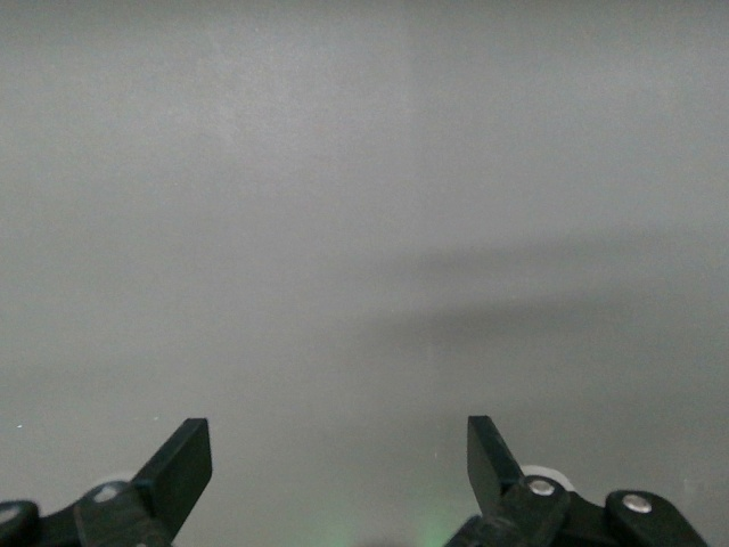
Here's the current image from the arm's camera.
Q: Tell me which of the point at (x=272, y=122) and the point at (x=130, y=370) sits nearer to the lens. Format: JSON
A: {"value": "point at (x=272, y=122)"}
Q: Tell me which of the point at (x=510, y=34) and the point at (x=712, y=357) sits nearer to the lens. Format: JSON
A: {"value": "point at (x=510, y=34)"}
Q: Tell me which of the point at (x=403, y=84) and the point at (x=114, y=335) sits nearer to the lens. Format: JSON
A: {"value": "point at (x=403, y=84)"}
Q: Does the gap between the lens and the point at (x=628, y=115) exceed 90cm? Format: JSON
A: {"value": false}
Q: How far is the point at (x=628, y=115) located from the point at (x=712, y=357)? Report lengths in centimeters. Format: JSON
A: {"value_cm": 34.2}
